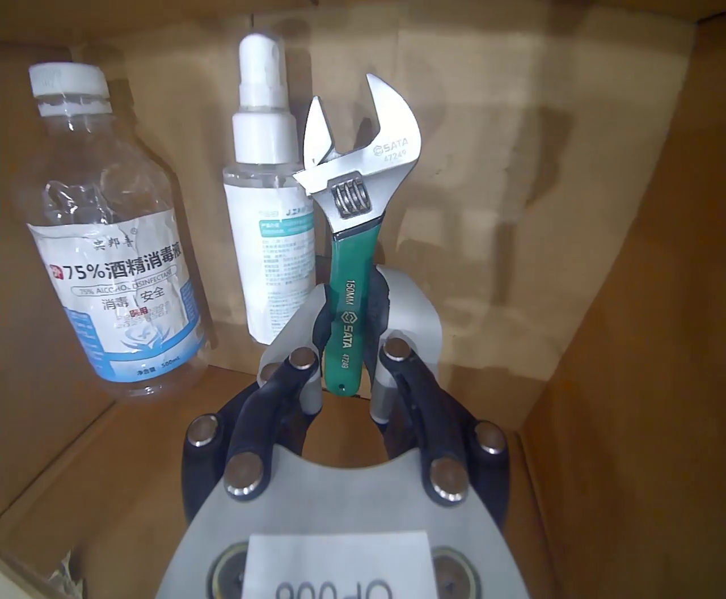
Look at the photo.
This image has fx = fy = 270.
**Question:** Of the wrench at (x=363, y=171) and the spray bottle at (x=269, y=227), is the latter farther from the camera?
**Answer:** yes

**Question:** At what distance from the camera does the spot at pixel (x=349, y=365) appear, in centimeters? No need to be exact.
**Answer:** 13 centimeters

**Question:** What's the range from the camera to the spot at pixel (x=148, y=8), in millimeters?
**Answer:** 100 millimeters

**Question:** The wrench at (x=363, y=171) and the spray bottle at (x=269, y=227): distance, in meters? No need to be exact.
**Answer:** 0.05 meters

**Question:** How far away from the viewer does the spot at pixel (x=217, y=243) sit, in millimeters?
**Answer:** 166 millimeters

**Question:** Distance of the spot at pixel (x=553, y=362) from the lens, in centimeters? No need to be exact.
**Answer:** 15 centimeters

